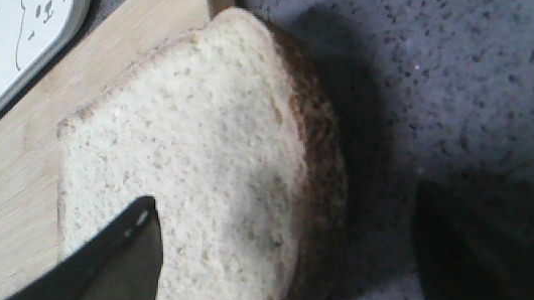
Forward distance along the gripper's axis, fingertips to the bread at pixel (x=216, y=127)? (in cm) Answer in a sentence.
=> Moving straight along its axis, the tool tip reaches the level of the bread at pixel (x=216, y=127) after 4.2 cm.
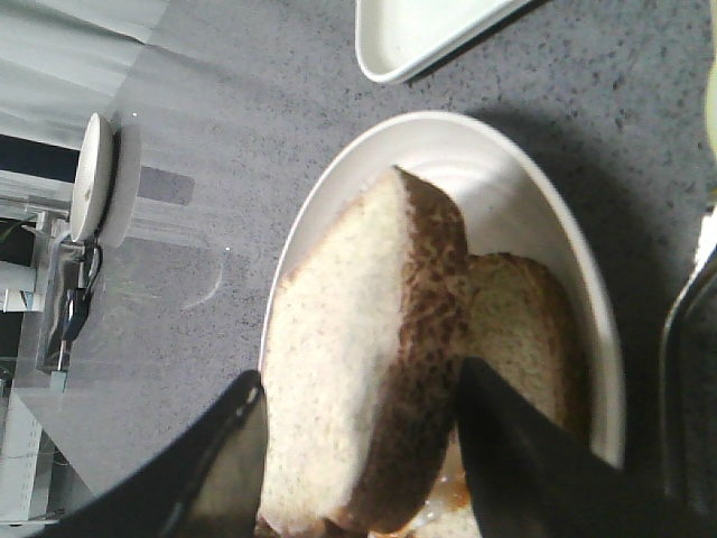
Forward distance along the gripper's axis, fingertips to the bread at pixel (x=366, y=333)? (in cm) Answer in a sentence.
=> Moving straight along its axis, the tool tip reaches the level of the bread at pixel (x=366, y=333) after 2.3 cm.
